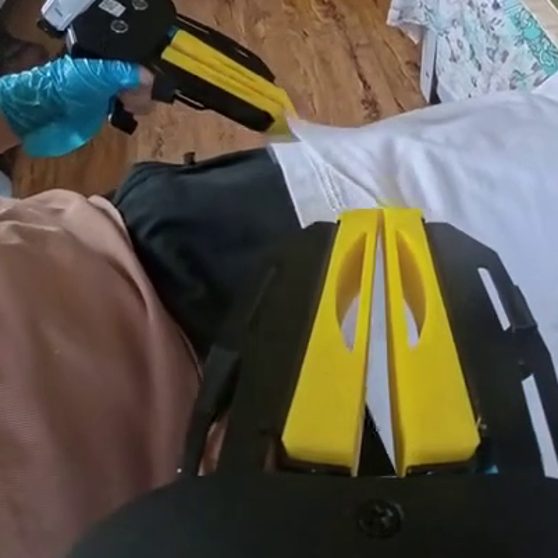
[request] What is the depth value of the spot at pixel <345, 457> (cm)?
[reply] 6.3cm.
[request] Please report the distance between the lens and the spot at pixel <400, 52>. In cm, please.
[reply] 105.2cm.
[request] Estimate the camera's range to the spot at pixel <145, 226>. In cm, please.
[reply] 23.8cm.
